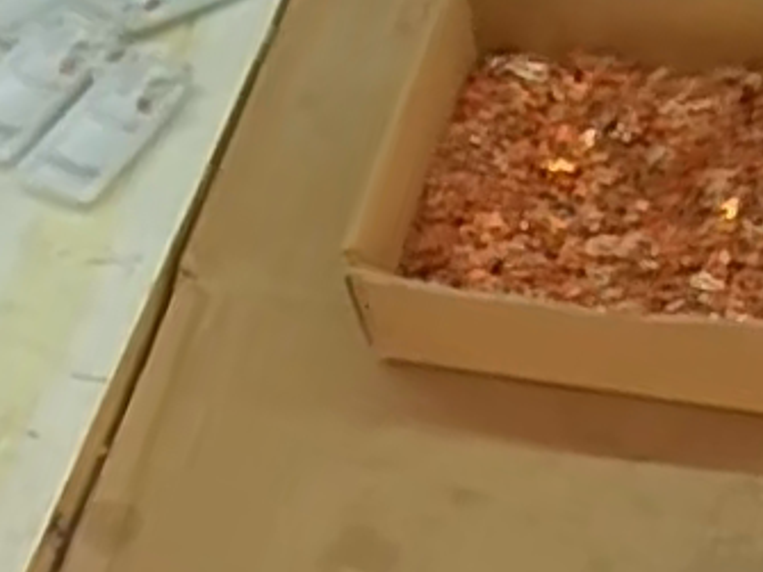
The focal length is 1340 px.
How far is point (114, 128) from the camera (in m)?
0.659
